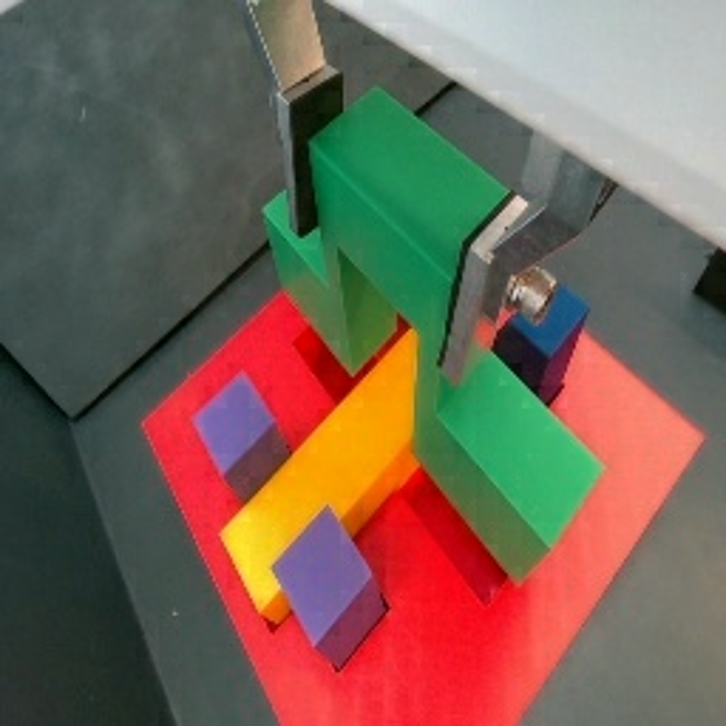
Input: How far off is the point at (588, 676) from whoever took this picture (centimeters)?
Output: Approx. 23.9 cm.
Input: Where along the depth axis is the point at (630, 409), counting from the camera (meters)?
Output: Approx. 0.241 m.
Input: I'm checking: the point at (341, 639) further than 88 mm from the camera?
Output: Yes.
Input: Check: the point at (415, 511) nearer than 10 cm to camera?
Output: No.
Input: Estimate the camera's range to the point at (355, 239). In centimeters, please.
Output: Approx. 15.7 cm.
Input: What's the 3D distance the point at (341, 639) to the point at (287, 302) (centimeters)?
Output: Approx. 17.5 cm.
